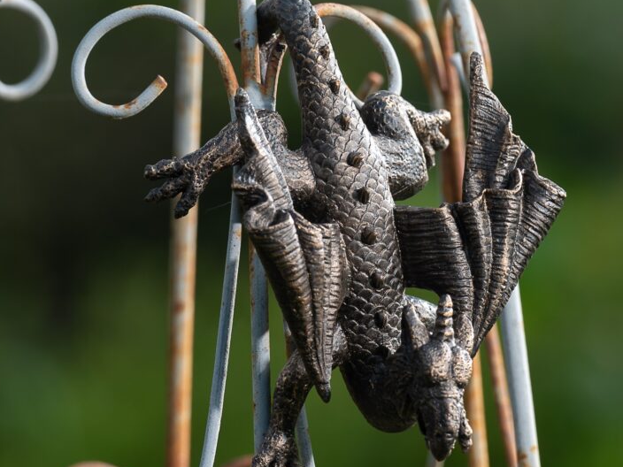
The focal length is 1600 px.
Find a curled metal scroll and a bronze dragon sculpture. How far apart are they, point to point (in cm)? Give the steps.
Curled metal scroll: pixel (158, 80), depth ≈ 56.4 cm
Bronze dragon sculpture: pixel (373, 239), depth ≈ 55.8 cm
Offset across the image ≈ 9.3 cm
Depth offset = 56.4 − 55.8 = 0.6 cm
Total distance = √(offset across the image² + depth offset²) = √(9.3² + 0.6²) = 9.3 cm
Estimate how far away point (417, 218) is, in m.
0.57
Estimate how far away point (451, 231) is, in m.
0.56
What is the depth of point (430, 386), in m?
0.54
